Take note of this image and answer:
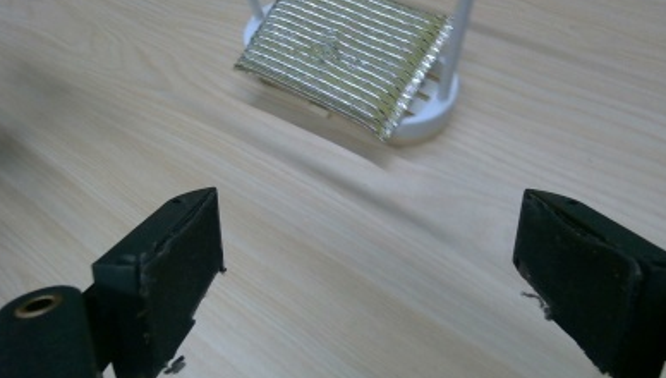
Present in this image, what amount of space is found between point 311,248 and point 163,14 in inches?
10.51

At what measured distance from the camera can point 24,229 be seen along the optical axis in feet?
0.887

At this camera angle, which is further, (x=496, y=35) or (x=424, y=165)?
(x=496, y=35)

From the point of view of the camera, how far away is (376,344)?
208 millimetres

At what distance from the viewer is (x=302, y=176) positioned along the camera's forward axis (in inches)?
10.05

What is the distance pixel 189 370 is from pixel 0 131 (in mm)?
268

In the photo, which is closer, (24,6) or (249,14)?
(249,14)

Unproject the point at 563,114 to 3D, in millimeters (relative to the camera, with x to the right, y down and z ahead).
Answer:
(155, -50, 247)

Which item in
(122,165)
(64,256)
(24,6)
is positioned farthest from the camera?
(24,6)

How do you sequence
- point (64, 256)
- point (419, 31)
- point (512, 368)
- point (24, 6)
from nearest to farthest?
point (512, 368)
point (419, 31)
point (64, 256)
point (24, 6)

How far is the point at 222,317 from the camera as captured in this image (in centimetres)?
22.5

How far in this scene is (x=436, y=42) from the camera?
0.232 meters

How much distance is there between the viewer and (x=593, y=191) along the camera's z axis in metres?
0.224

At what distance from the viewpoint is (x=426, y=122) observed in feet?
0.766

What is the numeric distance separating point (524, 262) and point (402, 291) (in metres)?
0.132

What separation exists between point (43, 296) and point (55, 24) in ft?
1.349

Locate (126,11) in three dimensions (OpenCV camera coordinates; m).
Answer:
(-0.197, -0.169, 0.351)

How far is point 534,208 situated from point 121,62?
1.152ft

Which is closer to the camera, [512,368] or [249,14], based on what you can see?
[512,368]

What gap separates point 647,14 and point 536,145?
5.71 inches

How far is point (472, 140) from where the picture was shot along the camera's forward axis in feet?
0.814

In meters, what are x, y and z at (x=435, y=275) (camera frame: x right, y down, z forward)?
(0.060, 0.051, 0.218)

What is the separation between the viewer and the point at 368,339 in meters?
0.209
